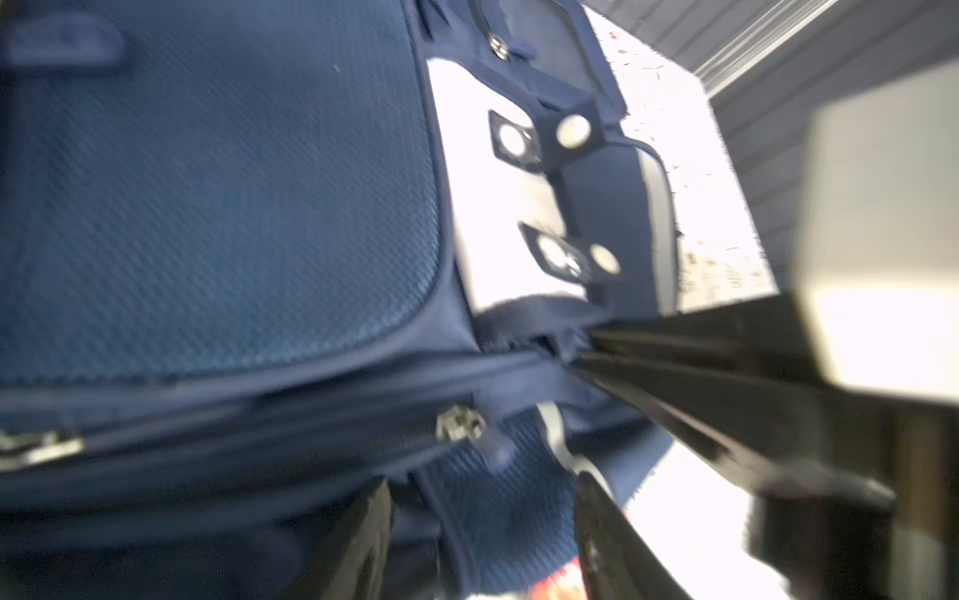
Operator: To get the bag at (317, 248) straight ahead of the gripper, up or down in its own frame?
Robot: up
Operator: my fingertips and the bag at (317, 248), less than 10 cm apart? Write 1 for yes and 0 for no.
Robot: 1
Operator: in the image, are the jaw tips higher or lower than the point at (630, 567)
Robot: higher
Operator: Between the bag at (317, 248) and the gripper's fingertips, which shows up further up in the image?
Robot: the bag at (317, 248)
